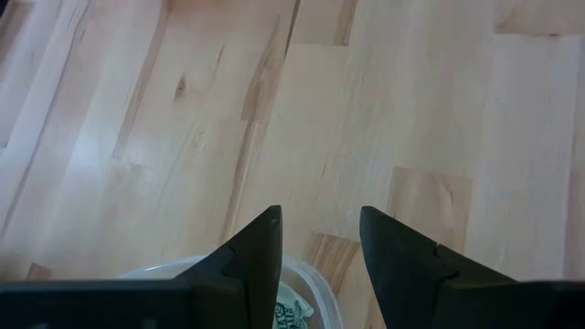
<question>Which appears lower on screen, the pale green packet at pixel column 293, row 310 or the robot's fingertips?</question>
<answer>In the image, the pale green packet at pixel column 293, row 310 appears lower than the robot's fingertips.</answer>
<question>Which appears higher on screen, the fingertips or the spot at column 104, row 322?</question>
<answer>The fingertips are higher in the camera image.</answer>
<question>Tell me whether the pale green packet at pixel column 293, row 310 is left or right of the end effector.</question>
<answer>The pale green packet at pixel column 293, row 310 lies to the gripper's left.</answer>
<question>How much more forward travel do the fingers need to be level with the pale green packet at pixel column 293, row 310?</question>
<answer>The pale green packet at pixel column 293, row 310 lies ahead of the gripper tips, along the gripper axis, by 3.2 cm.</answer>
